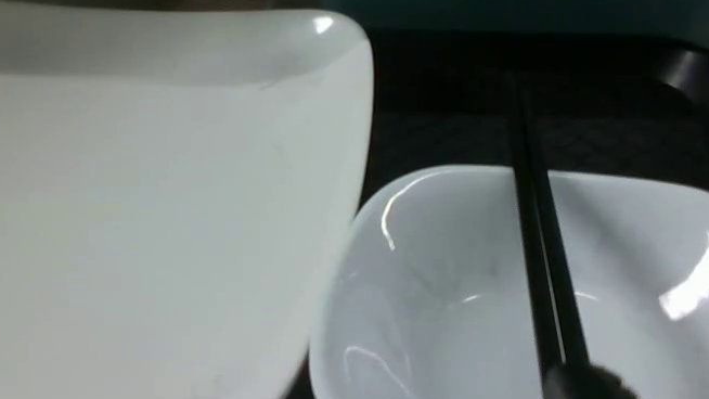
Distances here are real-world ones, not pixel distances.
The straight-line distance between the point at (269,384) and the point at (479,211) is 9.6 centimetres.
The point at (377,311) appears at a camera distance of 30.0 centimetres.
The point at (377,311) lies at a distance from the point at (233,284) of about 5.4 centimetres.
